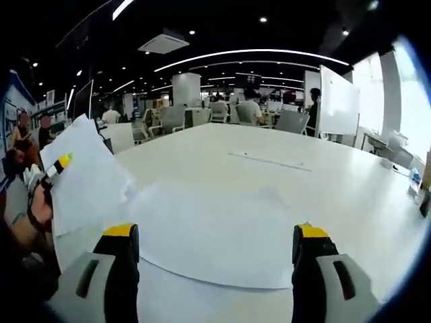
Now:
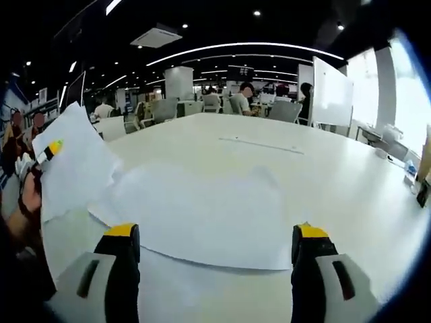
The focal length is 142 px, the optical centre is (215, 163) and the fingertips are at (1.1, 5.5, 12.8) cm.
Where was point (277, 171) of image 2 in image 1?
[283, 190]
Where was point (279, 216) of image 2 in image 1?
[284, 237]
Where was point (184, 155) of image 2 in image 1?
[193, 173]
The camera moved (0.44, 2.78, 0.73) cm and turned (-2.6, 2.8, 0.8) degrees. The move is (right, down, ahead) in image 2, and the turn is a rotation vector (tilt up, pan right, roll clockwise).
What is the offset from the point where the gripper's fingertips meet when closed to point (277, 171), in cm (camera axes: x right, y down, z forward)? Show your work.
In image 1: (283, 190)
Lens distortion: too large to triangulate
Estimated depth: about 28.3 cm
Right of the camera: about 13.1 cm
Down from the camera: about 1.8 cm
Offset = (right, down, depth) - fingertips = (13.1, 1.8, 28.3) - (1.1, 5.5, 12.8) = (12.0, -3.7, 15.5) cm
Between the fingers? no
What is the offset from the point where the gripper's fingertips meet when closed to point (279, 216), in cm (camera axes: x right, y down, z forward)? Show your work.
In image 1: (284, 237)
Lens distortion: too large to triangulate
Estimated depth: about 17.4 cm
Right of the camera: about 8.9 cm
Down from the camera: about 7.4 cm
Offset = (right, down, depth) - fingertips = (8.9, 7.4, 17.4) - (1.1, 5.5, 12.8) = (7.8, 1.9, 4.6) cm
Between the fingers? no
